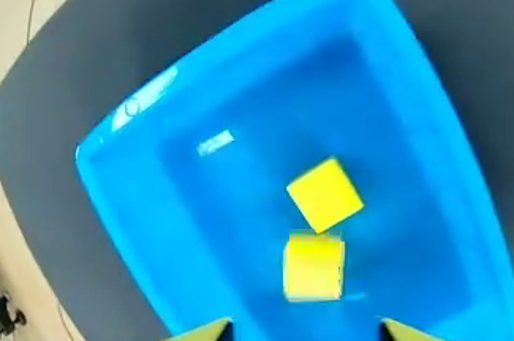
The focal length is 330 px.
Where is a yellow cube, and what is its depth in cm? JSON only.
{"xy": [323, 191], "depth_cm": 19.3}
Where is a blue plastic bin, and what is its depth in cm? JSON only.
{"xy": [318, 76], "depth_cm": 19.2}
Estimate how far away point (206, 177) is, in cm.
21.2
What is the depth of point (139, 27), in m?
0.194
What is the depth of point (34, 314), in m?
1.209
